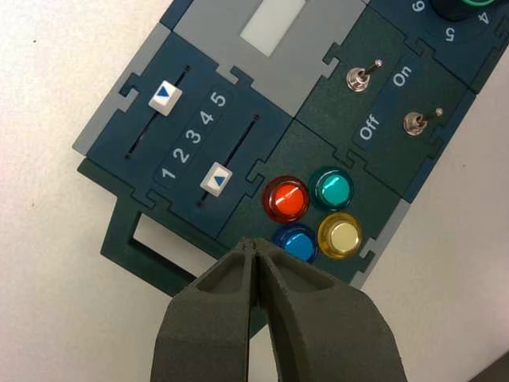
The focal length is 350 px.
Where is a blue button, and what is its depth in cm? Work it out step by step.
Position in the image: (295, 243)
Opposite edges: (279, 229), (315, 251)
Size in pixels = sqrt((315 - 279)^2 + (251 - 229)^2) = 42 px
Actual size: about 2.8 cm
Depth = focal length * actual size / size in pixels = 350 * 2.8 / 42 = 23.3 cm
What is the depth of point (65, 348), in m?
0.248
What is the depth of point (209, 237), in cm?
22.6
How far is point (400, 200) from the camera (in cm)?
24.8
